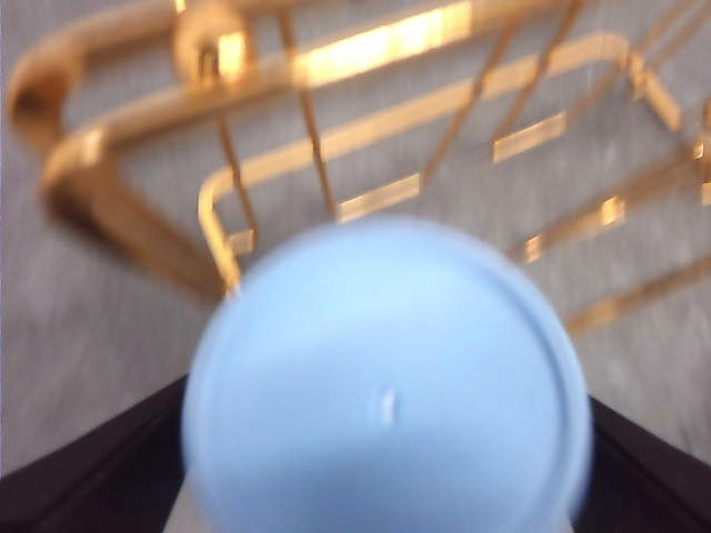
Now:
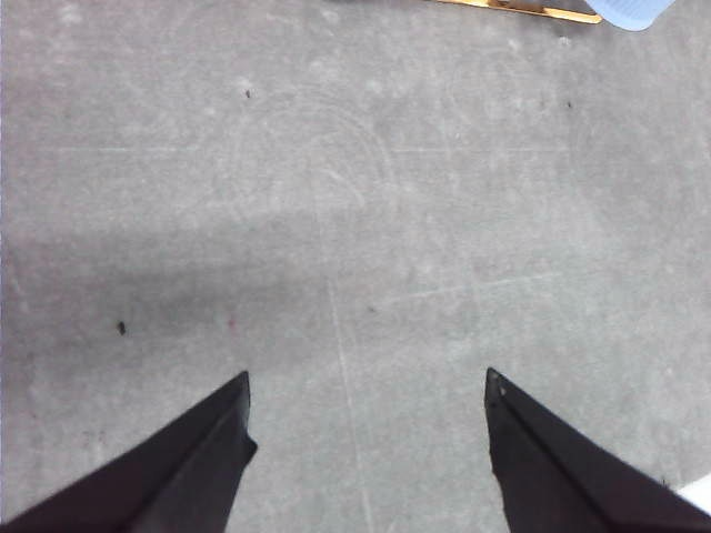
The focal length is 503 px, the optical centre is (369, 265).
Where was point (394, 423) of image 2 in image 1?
out of view
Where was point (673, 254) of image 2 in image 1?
out of view
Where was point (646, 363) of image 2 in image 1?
out of view
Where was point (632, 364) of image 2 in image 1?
out of view
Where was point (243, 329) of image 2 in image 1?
out of view
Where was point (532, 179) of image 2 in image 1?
out of view
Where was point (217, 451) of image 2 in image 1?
on the gripper
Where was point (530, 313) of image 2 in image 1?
out of view
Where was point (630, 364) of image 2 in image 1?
out of view
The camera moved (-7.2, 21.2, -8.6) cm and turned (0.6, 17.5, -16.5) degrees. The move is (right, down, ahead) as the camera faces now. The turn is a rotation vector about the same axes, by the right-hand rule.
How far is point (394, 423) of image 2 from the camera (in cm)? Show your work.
Match in image 1: out of view, so can't triangulate
Estimated depth ≈ 25.2 cm
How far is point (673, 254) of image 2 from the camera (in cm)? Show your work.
Match in image 1: out of view, so can't triangulate
Estimated depth ≈ 36.3 cm
